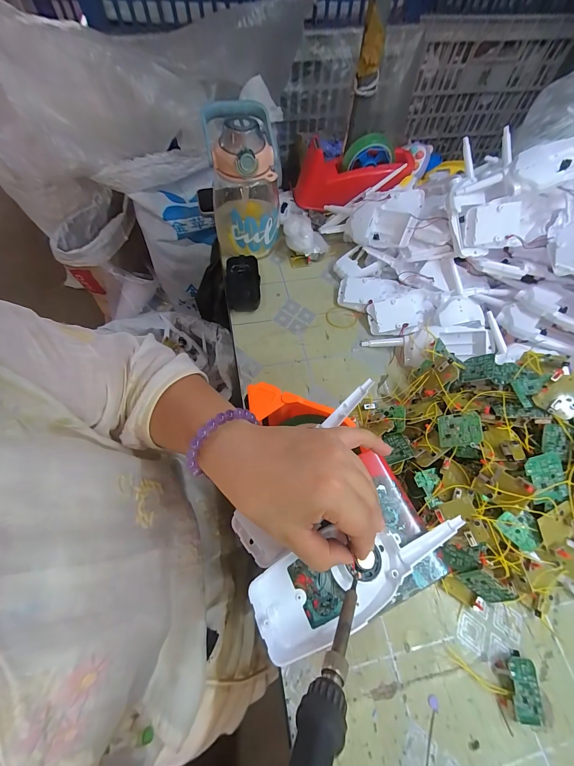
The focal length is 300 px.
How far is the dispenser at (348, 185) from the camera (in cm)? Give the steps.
Endpoints: (303, 161), (411, 172)
True size ≈ 19.3 cm
Size in the image = √((411 - 303)² + (172 - 161)²) = 109 px
Distance = focal length × true size / size in the image = 300 × 19.3 / 109 = 53.1 cm
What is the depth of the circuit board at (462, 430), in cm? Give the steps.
Endpoints: (438, 434), (482, 428)
True size ≈ 4.6 cm
Size in the image = √((482 - 438)² + (434 - 428)²) = 44 px
Distance = focal length × true size / size in the image = 300 × 4.6 / 44 = 31.4 cm
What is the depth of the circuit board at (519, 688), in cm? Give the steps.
Endpoints: (509, 651), (540, 726)
True size ≈ 7.0 cm
Size in the image = √((540 - 509)² + (726 - 651)²) = 81 px
Distance = focal length × true size / size in the image = 300 × 7.0 / 81 = 25.9 cm
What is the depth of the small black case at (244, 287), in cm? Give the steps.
Endpoints: (242, 255), (242, 312)
True size ≈ 9.4 cm
Size in the image = 312 - 255 = 57 px
Distance = focal length × true size / size in the image = 300 × 9.4 / 57 = 49.5 cm
